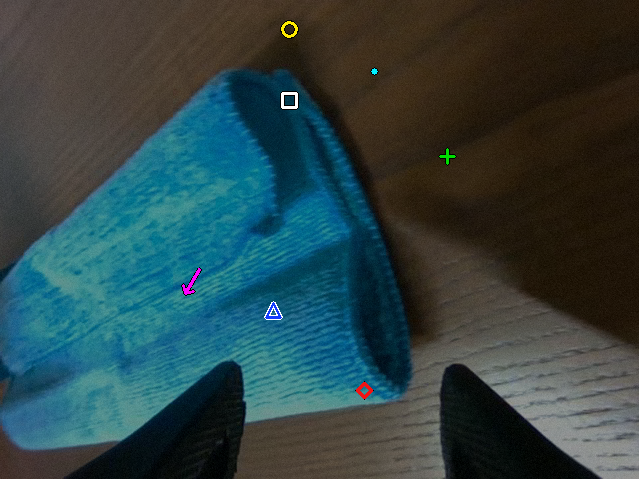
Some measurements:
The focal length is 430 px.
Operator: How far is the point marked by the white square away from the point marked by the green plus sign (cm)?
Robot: around 5.2 centimeters
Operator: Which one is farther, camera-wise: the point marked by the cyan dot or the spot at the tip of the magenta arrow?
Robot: the spot at the tip of the magenta arrow
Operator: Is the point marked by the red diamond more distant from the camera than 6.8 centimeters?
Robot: yes
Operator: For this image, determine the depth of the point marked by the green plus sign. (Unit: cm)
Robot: around 12.0 centimeters
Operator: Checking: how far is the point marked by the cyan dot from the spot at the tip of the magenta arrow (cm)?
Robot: around 10.8 centimeters
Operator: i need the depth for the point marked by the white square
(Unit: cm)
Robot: around 13.6 centimeters
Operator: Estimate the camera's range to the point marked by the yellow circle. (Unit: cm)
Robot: around 14.7 centimeters
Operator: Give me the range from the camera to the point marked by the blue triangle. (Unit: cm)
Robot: around 13.6 centimeters
